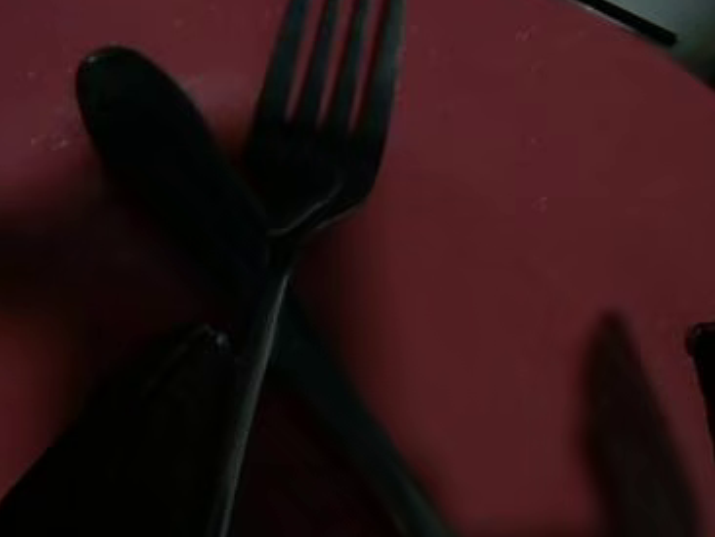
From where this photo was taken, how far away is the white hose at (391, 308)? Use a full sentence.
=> I can't find the white hose in this picture.
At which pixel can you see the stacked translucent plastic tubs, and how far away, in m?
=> I can't spot any stacked translucent plastic tubs.
